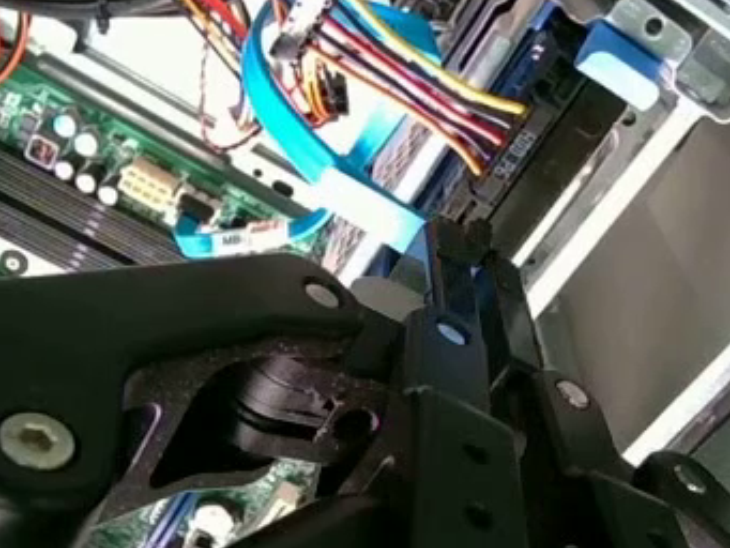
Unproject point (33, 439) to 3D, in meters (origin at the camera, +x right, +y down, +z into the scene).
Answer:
(-0.027, 0.014, 0.070)

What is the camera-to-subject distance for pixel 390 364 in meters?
0.117

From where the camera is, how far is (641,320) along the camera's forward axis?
10.74 inches

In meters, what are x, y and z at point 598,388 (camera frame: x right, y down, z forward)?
(0.077, 0.038, 0.274)

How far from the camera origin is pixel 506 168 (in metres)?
0.170

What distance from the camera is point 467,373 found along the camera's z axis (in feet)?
0.372

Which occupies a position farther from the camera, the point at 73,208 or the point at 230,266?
the point at 73,208

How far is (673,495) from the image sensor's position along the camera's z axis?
113mm

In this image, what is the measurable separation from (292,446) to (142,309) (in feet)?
0.097

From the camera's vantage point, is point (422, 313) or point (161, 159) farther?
point (161, 159)

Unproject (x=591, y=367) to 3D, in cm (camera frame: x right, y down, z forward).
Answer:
(7.9, 3.2, 28.8)

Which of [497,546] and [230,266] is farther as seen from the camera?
[230,266]

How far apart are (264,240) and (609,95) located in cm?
14.5

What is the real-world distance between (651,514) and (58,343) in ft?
0.221

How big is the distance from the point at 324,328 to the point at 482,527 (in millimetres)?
35

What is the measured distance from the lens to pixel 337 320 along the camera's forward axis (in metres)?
0.111

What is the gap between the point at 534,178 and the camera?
181 mm

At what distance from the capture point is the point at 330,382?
11.0 centimetres

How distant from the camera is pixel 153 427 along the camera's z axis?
0.094 metres

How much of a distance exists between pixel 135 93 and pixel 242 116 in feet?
0.154

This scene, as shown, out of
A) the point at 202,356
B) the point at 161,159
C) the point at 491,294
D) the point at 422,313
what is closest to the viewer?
the point at 202,356

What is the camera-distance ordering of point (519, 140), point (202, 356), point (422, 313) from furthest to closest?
1. point (519, 140)
2. point (422, 313)
3. point (202, 356)

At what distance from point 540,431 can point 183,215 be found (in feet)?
0.752
